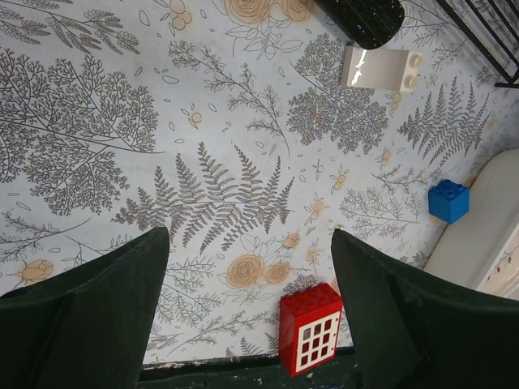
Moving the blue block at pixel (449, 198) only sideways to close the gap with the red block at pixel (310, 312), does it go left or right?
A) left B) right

A

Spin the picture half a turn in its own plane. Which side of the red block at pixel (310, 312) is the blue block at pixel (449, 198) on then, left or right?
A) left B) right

A

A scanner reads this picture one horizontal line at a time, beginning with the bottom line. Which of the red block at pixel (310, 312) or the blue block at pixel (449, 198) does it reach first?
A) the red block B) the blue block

A

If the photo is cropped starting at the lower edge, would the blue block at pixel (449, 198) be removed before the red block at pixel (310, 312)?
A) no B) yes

A

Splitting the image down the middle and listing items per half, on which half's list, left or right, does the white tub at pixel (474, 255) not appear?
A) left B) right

A

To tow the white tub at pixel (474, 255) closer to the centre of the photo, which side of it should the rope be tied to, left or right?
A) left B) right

A

